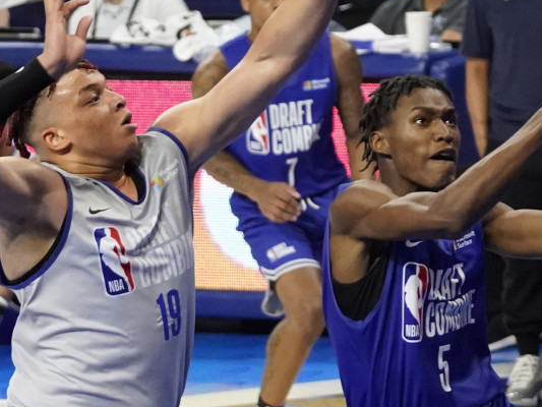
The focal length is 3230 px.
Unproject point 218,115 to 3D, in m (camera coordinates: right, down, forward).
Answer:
(-0.13, -0.21, 7.81)

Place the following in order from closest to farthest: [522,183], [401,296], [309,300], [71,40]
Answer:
1. [71,40]
2. [401,296]
3. [309,300]
4. [522,183]

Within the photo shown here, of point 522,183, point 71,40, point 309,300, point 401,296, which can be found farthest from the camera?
point 522,183

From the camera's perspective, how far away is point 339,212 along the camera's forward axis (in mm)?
7885

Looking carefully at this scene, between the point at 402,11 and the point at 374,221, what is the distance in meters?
11.1

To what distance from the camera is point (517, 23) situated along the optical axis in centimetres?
1424

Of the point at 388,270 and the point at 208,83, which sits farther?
the point at 208,83

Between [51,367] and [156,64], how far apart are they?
9698mm

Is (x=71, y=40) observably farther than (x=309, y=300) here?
No

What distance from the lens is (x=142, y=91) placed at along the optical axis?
16846 millimetres

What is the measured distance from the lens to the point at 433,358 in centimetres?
783

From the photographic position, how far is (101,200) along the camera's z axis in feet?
23.5

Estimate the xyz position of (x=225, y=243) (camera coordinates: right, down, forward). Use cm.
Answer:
(-24, 21, 1681)

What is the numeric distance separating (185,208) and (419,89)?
83 centimetres

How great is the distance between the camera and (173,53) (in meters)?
16.7

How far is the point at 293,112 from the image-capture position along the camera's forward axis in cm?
1290

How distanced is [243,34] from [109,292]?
20.0 feet

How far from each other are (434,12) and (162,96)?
2.16 meters

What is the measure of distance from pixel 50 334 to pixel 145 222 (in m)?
0.33

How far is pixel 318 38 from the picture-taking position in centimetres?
782

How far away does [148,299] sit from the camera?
23.5ft

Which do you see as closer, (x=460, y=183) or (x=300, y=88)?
(x=460, y=183)

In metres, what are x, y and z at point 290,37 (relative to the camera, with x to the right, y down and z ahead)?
(0.05, -0.40, 7.78)
